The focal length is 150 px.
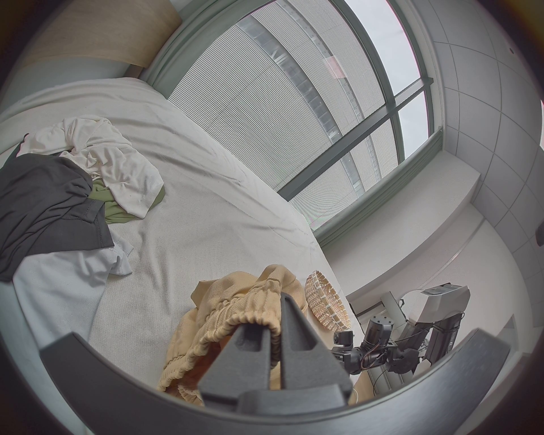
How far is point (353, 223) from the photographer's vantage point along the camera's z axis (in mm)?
1863

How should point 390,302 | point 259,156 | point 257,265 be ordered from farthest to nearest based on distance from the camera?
point 390,302, point 259,156, point 257,265

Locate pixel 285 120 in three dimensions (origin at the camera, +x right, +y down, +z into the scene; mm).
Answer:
(120, -814, 1092)

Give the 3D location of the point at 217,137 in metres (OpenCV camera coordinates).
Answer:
(-0.432, -0.638, 1.041)

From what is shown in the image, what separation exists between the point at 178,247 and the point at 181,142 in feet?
1.632

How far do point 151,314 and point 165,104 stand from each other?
1.029 m

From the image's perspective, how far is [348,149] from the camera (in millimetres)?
1268

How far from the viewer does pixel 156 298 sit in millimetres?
178

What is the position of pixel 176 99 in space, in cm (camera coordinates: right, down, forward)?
(-68.1, -84.6, 75.8)

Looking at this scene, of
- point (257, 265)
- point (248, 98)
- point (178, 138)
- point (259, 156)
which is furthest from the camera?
point (259, 156)

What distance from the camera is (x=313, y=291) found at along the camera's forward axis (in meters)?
0.480

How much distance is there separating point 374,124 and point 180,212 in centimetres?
174.7

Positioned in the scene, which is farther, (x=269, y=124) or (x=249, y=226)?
(x=269, y=124)

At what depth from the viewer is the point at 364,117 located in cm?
118.3

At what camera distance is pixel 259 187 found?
101.9 centimetres

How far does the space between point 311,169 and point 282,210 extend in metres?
0.626

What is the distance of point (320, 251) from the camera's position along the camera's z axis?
4.047 feet

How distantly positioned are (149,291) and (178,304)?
5.2cm

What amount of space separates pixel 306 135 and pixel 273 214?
873mm

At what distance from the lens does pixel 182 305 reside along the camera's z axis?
20.6 centimetres

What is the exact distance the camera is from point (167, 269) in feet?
0.736

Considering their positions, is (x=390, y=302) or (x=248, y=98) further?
(x=390, y=302)
